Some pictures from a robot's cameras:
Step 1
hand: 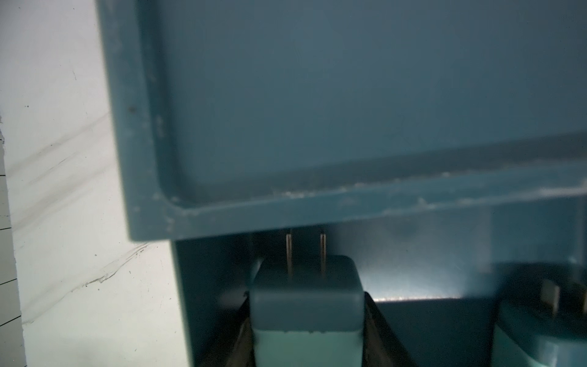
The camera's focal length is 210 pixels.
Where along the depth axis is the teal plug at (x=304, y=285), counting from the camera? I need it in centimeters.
Close to 7.0 cm.
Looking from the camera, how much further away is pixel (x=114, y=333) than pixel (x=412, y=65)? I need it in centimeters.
About 25.9 cm further away.
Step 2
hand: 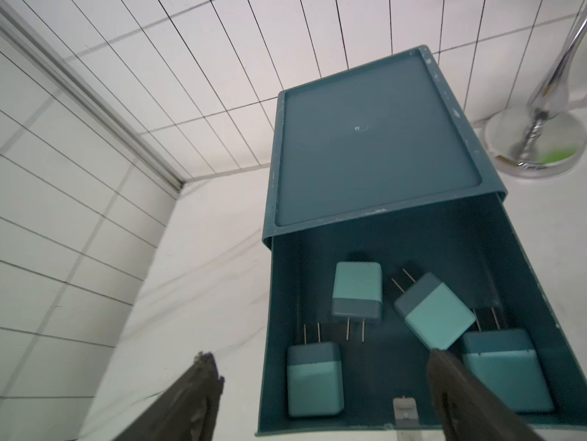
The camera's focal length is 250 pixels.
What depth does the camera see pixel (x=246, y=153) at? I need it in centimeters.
63.3 cm or so.
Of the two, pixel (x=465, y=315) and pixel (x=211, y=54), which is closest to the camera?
That's pixel (x=465, y=315).
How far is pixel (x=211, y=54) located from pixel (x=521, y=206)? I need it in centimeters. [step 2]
My estimate is 56.4 cm.
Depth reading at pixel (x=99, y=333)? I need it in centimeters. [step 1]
30.0 cm from the camera.
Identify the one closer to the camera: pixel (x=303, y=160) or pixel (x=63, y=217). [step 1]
That's pixel (x=303, y=160).
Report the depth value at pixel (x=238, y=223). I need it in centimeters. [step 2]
Estimated at 53.8 cm.
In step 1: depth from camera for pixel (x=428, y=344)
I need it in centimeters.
11.9 cm or so.
